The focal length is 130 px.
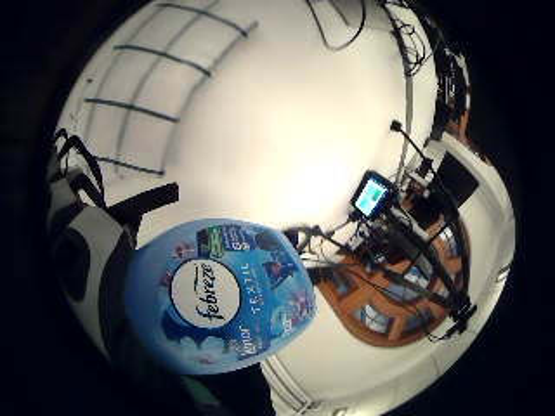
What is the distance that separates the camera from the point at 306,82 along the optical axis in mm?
127

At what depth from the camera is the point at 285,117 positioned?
14.6 centimetres

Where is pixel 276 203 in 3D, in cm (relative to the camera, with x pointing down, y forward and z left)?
(0.6, 22.8, 0.9)

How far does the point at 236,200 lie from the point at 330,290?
0.947 m

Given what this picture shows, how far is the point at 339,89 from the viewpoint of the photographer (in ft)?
0.487

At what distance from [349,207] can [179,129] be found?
1.392 feet

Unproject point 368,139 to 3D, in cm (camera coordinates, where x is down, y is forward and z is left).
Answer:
(-13.8, 24.3, -19.6)

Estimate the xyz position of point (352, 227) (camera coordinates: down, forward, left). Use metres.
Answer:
(0.122, 0.528, -0.315)

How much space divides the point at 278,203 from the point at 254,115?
0.480ft

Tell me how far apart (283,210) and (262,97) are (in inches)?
7.37

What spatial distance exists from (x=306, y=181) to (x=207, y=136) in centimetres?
17.0

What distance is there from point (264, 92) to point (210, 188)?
0.427 ft

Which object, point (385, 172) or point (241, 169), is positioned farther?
point (385, 172)

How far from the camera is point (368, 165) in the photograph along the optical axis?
0.978ft

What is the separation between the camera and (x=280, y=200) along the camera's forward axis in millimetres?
228

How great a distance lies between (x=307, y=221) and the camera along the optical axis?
312 mm

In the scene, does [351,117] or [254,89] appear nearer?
[254,89]

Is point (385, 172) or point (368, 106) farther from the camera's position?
point (385, 172)

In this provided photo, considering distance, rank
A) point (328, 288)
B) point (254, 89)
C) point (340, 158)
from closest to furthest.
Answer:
point (254, 89), point (340, 158), point (328, 288)

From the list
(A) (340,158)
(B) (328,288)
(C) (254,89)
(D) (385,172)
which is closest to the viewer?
(C) (254,89)

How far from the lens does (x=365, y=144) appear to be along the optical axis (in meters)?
0.248

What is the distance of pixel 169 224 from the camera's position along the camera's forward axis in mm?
145

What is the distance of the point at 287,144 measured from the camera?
17.0 cm
